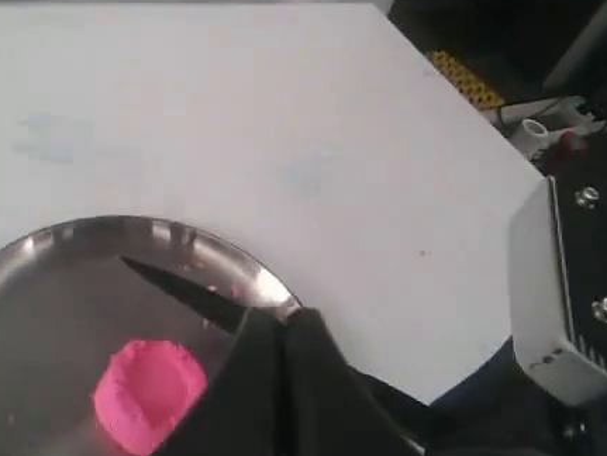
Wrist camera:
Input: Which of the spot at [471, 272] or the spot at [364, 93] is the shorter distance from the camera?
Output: Between the spot at [471, 272] and the spot at [364, 93], the one more in the foreground is the spot at [471, 272].
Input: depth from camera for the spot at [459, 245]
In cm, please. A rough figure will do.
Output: The range from the camera to the spot at [459, 245] is 68 cm.
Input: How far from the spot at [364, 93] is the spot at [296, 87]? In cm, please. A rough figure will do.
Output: In the real scene, the spot at [296, 87] and the spot at [364, 93] are separated by 9 cm, point to point.
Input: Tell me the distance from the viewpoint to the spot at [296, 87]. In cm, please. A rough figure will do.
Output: The z-distance from the camera to the spot at [296, 87] is 77 cm.
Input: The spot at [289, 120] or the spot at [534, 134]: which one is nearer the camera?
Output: Between the spot at [534, 134] and the spot at [289, 120], the nearer to the camera turns out to be the spot at [289, 120].
